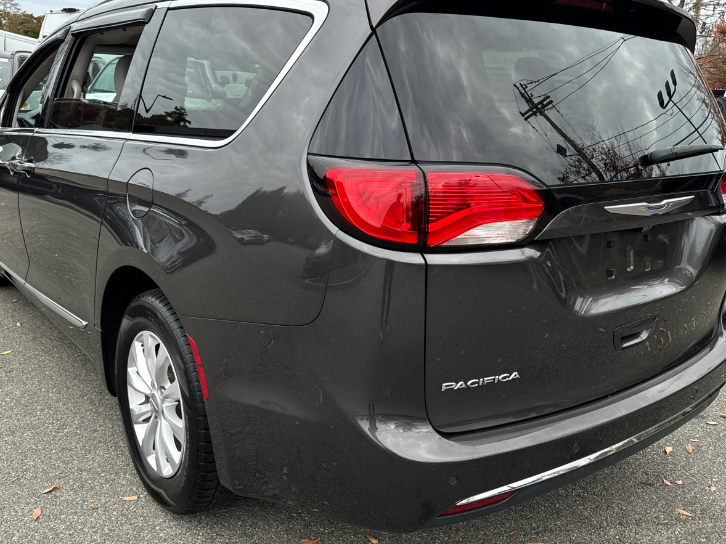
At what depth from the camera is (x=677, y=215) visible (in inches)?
85.6

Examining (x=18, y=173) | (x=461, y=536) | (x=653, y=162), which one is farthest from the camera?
(x=18, y=173)

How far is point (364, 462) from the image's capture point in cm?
182

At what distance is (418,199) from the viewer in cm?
171

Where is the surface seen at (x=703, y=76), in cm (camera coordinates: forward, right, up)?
(261, 127, 73)

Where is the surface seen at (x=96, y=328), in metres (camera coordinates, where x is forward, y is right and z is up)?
(2.84, -1.08, -0.23)

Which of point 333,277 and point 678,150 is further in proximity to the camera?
point 678,150

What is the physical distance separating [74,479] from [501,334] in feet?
6.20

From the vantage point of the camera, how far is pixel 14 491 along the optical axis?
2.68 m

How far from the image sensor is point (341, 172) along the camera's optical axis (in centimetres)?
176

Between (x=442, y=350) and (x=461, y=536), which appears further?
(x=461, y=536)

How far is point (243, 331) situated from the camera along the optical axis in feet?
6.48

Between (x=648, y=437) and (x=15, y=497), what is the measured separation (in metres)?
2.26

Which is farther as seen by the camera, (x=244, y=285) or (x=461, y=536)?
(x=461, y=536)

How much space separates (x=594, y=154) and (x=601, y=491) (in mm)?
1509

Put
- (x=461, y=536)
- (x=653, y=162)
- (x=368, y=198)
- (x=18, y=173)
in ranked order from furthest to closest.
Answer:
1. (x=18, y=173)
2. (x=461, y=536)
3. (x=653, y=162)
4. (x=368, y=198)

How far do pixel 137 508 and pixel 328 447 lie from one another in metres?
1.12

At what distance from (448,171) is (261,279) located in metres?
0.58

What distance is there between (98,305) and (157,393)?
517mm

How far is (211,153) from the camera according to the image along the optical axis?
2.13 metres

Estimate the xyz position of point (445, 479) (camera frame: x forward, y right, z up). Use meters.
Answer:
(1.80, 0.21, -0.53)

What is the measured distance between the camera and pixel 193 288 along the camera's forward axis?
211cm

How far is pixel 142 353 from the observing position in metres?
2.57
